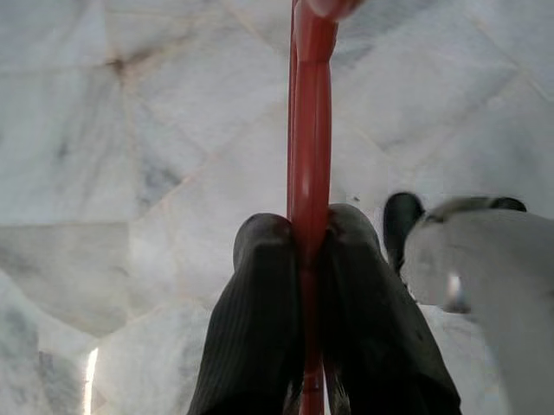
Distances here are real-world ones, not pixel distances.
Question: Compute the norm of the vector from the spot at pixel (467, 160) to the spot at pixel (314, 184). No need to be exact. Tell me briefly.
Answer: Straight line: 585 mm.

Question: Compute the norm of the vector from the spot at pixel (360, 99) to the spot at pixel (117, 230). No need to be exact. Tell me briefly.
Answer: Straight line: 521 mm.

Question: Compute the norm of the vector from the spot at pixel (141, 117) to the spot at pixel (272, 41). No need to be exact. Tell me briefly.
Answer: Straight line: 278 mm.

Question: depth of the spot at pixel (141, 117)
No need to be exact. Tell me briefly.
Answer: Around 649 mm.

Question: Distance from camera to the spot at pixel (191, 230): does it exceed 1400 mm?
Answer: No.

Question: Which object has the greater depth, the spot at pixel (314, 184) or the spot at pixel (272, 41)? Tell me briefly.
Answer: The spot at pixel (272, 41) is the farther one.

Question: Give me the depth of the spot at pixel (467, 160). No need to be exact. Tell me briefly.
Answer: About 573 mm from the camera.

